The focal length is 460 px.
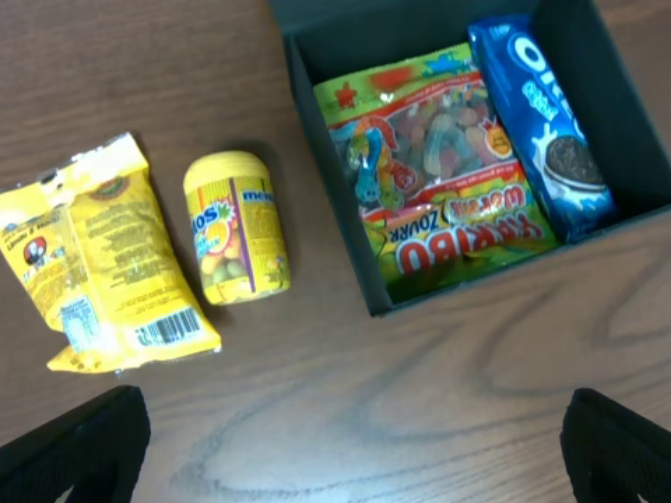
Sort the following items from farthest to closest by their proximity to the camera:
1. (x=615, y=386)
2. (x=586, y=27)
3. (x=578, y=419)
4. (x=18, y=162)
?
(x=18, y=162) → (x=615, y=386) → (x=586, y=27) → (x=578, y=419)

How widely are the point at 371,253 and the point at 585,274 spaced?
0.187m

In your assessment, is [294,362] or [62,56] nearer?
[294,362]

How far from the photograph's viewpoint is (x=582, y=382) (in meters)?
0.320

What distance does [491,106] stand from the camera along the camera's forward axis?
0.332 meters

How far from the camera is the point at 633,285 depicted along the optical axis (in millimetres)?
332

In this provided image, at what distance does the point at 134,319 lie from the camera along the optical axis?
11.00 inches

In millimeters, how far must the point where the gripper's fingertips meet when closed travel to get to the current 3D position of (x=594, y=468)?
48

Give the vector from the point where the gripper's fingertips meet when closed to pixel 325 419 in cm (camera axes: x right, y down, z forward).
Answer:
(-1.0, 8.3, 22.0)

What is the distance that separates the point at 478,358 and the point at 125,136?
0.994ft

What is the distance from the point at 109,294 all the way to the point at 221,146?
0.135m

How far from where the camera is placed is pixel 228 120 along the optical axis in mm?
350

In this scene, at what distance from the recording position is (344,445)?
312 mm

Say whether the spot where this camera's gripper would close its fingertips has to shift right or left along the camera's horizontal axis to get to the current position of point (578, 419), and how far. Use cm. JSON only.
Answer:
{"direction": "right", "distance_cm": 4.6}

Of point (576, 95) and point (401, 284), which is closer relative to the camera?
point (401, 284)

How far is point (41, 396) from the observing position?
0.316 m

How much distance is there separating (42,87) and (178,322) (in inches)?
8.74

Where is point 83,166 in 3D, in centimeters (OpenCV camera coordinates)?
(-18.0, -6.0, 32.9)

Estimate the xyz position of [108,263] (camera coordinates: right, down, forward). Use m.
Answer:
(-0.141, 0.007, 0.286)

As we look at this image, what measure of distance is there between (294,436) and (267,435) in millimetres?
18

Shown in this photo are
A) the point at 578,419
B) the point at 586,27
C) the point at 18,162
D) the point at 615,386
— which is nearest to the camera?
the point at 578,419

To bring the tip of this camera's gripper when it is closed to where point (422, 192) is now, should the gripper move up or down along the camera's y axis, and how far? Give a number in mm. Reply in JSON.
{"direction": "up", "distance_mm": 75}

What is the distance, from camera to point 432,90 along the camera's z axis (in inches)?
13.01

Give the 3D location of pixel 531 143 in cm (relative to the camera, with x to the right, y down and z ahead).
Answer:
(13.8, -7.6, 31.3)

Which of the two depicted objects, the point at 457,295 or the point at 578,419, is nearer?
the point at 578,419

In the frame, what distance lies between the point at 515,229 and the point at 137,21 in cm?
33.1

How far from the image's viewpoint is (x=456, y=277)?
29.7 cm
